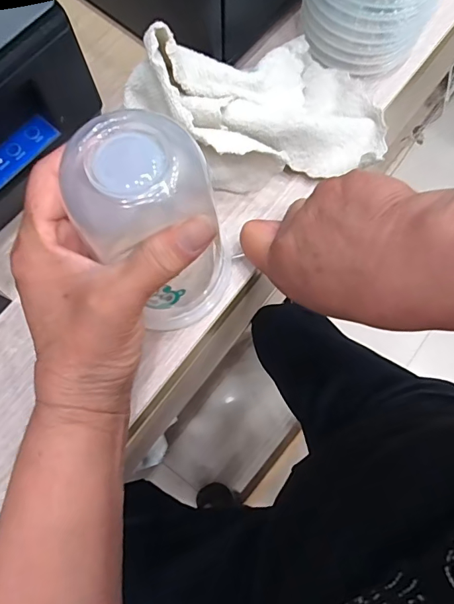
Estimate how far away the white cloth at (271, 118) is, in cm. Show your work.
Endpoints: (124, 101), (386, 128)
Physical size: about 16.4 cm
Apparent size = sqrt((386 - 124)^2 + (128 - 101)^2) = 263 px
Focal length: about 420 px
Distance = focal length * physical size / apparent size = 420 * 16.4 / 263 = 26.2 cm
